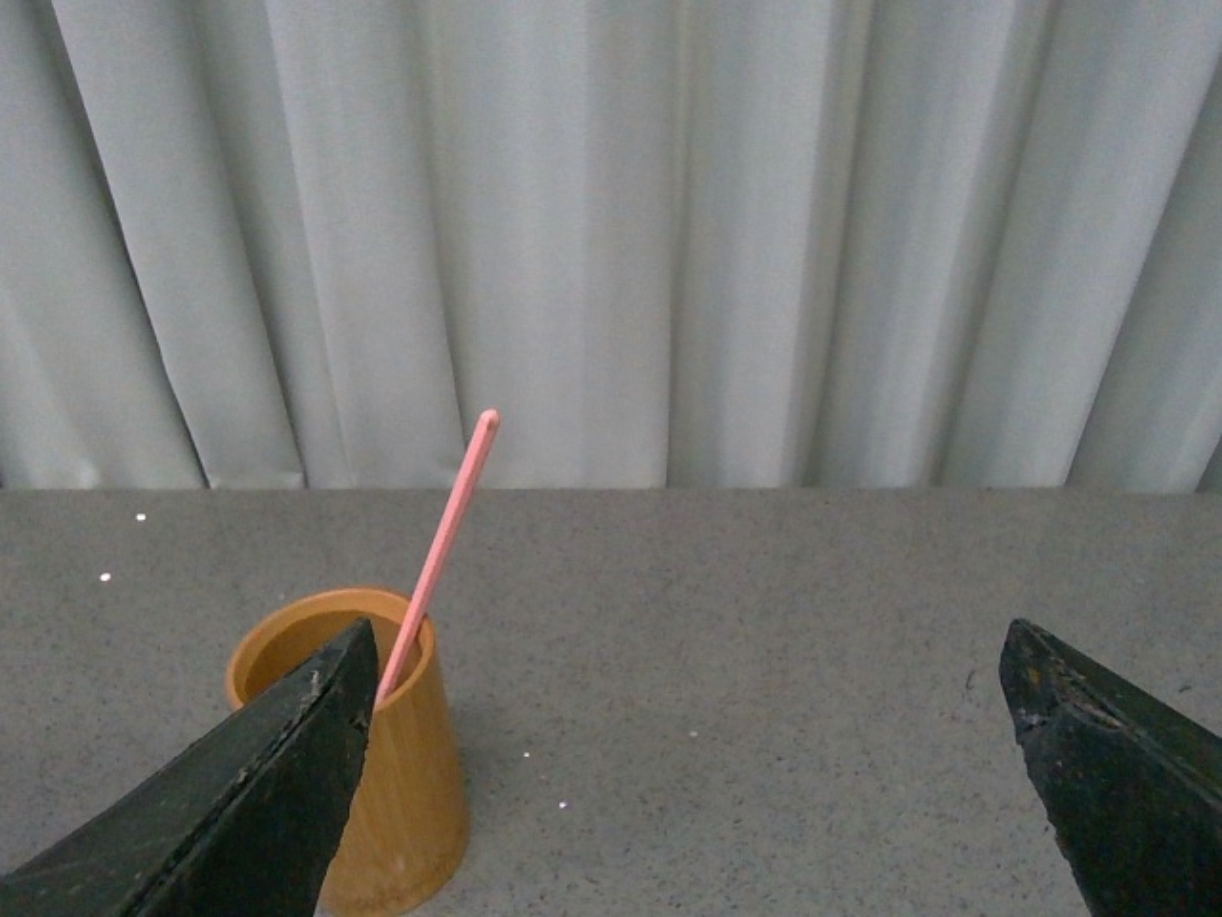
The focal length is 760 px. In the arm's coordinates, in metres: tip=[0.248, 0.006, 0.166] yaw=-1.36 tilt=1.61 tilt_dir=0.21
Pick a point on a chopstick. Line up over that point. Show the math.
Chopstick: pixel (442, 551)
Where the gripper would land: below the picture
Offset right in the picture ~ -0.081 m
Offset up in the picture ~ 0.180 m
Picture right, in the arm's axes = (cos(yaw), sin(yaw)) = (cos(-1.36), sin(-1.36)) = (0.209, -0.978)
Picture up, in the arm's axes = (-sin(yaw), cos(yaw)) = (0.978, 0.209)
Move = offset right * picture right + offset up * picture up = -0.081 * (0.209, -0.978) + 0.180 * (0.978, 0.209) = (0.159, 0.117) m
Target = tip + move = (0.248, 0.006) + (0.159, 0.117) = (0.407, 0.123) m
Length of the move = sqrt(0.159**2 + 0.117**2) = 0.197 m
Lined up to begin with (within 0.02 m)? 0.197 >= 0.02, so no
